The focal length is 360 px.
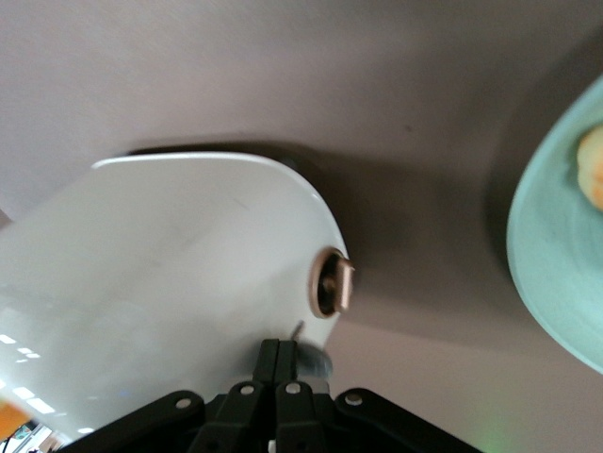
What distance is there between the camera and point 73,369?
0.121 m

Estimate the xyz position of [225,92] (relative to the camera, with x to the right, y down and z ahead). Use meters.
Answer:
(-0.045, -0.076, 0.204)

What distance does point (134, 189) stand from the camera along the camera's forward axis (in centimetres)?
20.5

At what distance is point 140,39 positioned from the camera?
20.8 centimetres

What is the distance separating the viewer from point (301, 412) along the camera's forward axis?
95 millimetres

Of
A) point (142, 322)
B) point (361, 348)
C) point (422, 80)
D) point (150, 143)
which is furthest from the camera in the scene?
point (361, 348)

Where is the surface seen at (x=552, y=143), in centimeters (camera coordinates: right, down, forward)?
(8.6, -2.9, 12.6)

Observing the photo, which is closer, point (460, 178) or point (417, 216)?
point (460, 178)

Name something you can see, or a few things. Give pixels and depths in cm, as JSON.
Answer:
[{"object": "small grey toaster button", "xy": [318, 363], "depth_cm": 17.8}, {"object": "copper-ringed round dial", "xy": [332, 285], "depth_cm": 19.7}]

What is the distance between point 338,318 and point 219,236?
169mm

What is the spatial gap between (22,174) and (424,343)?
0.462 m

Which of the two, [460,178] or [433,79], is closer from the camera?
[433,79]

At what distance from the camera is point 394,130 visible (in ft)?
0.570

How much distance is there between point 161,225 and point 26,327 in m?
0.062

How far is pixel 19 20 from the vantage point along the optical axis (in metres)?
0.246

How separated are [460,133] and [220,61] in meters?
0.127

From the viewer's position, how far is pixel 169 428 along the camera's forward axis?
3.69 inches

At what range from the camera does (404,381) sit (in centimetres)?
31.7
